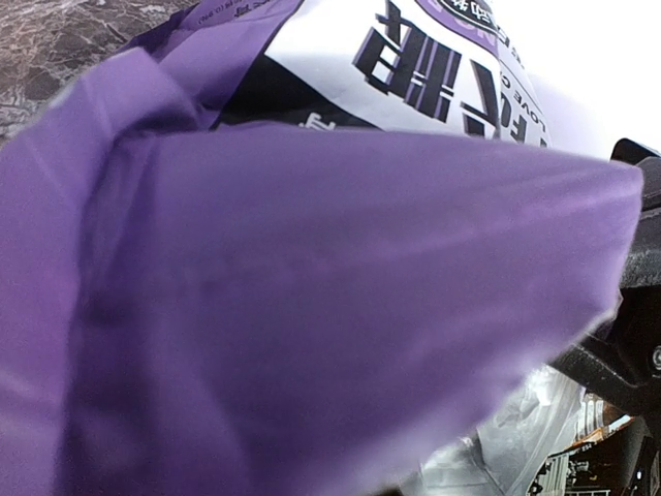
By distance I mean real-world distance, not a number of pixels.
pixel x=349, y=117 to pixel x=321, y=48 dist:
17 millimeters
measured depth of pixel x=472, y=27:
85 millimeters
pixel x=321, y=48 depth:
70 millimeters
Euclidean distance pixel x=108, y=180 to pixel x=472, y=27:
106 millimeters
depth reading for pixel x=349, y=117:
73 millimeters
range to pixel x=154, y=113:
71 millimeters
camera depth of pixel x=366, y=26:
73 millimeters
